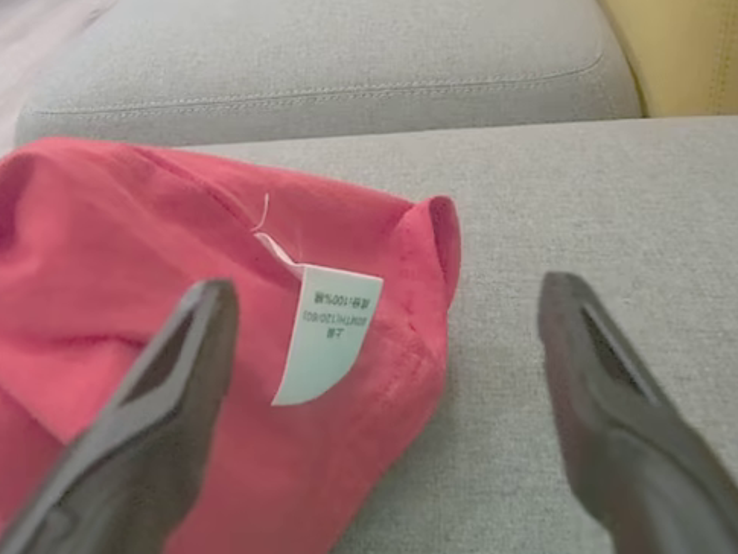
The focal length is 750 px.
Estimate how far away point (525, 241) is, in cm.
32.5
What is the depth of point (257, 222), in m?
0.20
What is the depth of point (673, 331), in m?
0.27
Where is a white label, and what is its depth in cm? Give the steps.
Location: (329, 331)
Edge pixels: (319, 394), (339, 269)
Apparent size = √((339 − 319)² + (394 − 269)²) = 127 px
True size ≈ 3.2 cm
Depth = focal length × true size / apparent size = 750 × 3.2 / 127 = 18.9 cm
